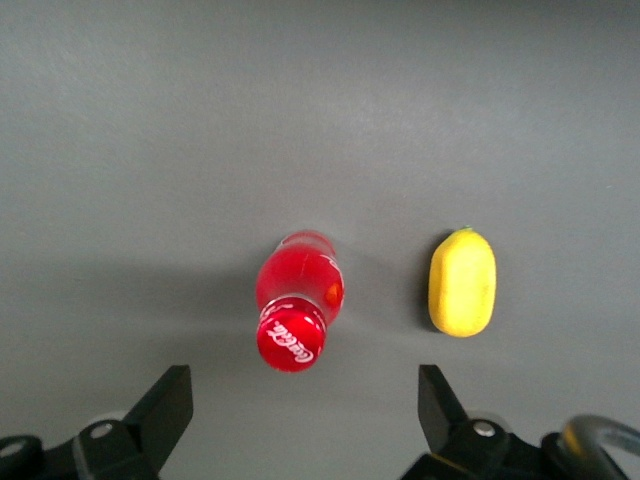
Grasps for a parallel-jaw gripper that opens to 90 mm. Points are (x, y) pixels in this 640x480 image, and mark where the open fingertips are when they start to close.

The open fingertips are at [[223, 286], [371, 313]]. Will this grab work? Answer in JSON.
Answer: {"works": true}

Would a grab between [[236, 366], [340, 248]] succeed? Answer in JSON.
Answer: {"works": true}

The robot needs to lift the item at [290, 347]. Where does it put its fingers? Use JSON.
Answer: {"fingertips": [[241, 295], [350, 304]]}

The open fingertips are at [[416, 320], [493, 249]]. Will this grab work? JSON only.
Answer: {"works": true}

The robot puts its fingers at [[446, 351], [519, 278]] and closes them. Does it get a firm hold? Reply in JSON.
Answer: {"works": false, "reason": "slips"}

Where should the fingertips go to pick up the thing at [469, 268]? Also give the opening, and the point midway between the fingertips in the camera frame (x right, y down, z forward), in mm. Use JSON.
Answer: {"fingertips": [[404, 276], [504, 281]], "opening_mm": 88, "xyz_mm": [110, 33, 326]}

